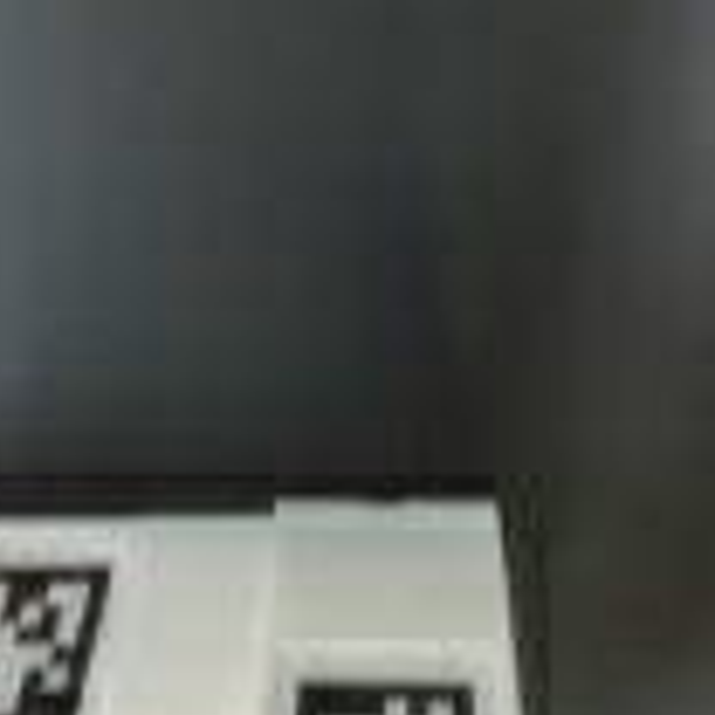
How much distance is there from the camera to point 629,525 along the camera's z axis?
0.150 metres

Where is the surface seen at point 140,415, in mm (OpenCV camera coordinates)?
(-29, 4, 149)

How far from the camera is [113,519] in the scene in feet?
0.498

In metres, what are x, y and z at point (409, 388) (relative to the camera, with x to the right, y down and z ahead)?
(0.007, 0.002, 0.147)

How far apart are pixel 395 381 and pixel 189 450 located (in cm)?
2.9

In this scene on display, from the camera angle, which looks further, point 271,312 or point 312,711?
point 271,312

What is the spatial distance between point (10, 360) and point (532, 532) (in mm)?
72

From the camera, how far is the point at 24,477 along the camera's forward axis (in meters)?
0.151

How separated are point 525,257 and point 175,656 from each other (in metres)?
0.053

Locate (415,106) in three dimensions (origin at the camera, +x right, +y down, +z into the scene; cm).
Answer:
(0.8, -1.8, 13.9)

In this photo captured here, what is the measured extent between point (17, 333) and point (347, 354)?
44mm

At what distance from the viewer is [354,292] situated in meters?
0.144

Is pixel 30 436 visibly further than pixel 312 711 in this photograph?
Yes

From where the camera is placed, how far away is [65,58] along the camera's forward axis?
139mm

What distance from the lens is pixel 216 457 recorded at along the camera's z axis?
0.150 m

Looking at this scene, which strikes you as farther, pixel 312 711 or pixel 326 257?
pixel 326 257

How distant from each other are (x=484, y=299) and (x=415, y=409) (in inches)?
0.50

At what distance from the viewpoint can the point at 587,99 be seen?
13.8cm

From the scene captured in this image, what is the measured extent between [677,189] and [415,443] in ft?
0.129

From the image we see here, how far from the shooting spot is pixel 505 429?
0.483 ft

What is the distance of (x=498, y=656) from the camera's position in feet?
0.416
